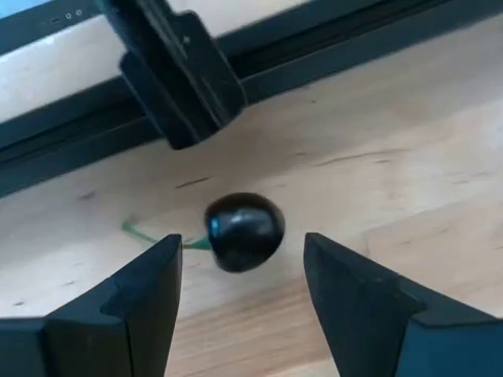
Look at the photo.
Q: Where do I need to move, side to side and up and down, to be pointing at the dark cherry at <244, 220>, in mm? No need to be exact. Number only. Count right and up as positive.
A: (-2, 11)
